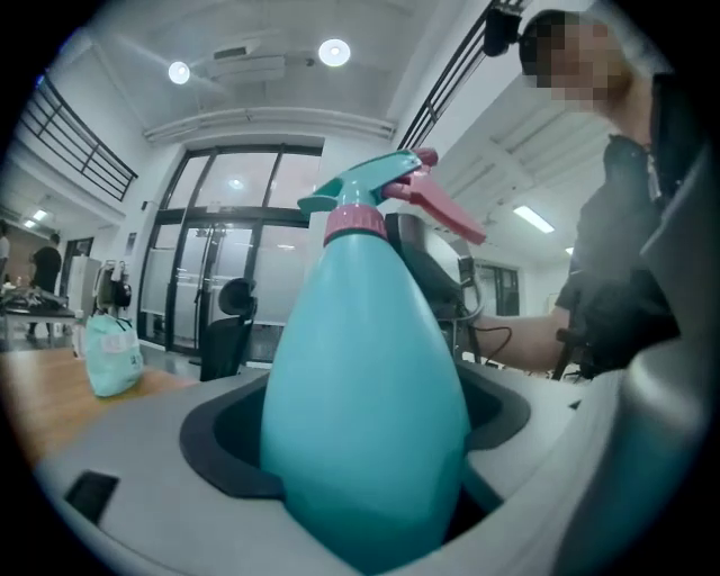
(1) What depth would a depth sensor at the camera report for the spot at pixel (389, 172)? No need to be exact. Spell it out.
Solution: one hundred seventeen millimetres
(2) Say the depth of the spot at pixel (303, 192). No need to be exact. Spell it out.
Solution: two thousand four hundred thirty-seven millimetres
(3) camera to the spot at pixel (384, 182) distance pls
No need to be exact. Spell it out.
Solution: one hundred eleven millimetres
